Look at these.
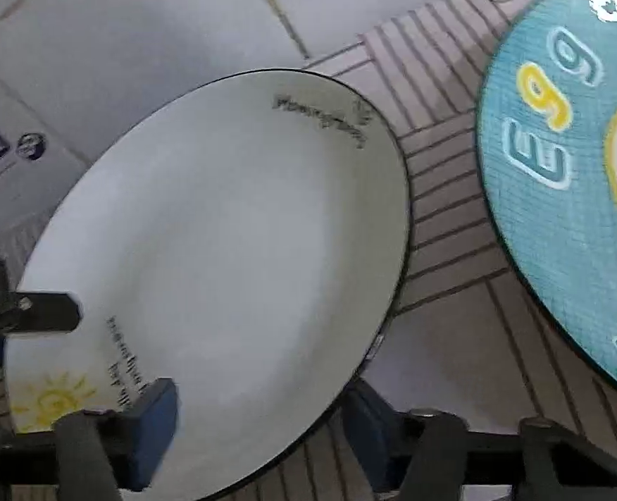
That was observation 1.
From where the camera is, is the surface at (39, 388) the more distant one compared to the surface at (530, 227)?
Yes
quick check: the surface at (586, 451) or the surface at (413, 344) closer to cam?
The surface at (586, 451)
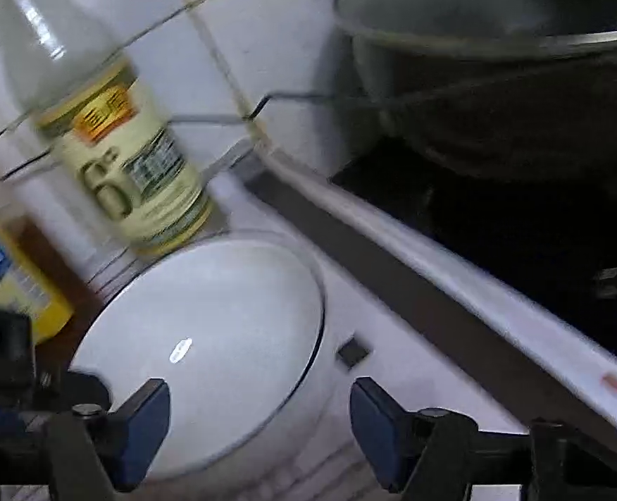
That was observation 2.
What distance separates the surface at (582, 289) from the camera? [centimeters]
26 centimetres
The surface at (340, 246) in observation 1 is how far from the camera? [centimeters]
18 centimetres
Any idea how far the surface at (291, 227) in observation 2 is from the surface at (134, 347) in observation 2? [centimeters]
14 centimetres
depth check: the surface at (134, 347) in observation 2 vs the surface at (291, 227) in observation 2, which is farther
The surface at (291, 227) in observation 2
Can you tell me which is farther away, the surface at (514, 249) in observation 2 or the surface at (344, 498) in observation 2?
The surface at (514, 249) in observation 2
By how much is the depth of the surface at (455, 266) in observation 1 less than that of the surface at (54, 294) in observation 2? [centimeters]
10 centimetres
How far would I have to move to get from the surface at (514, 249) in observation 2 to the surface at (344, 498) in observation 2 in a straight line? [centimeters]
17 centimetres
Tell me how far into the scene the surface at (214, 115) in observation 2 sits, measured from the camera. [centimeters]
39 centimetres
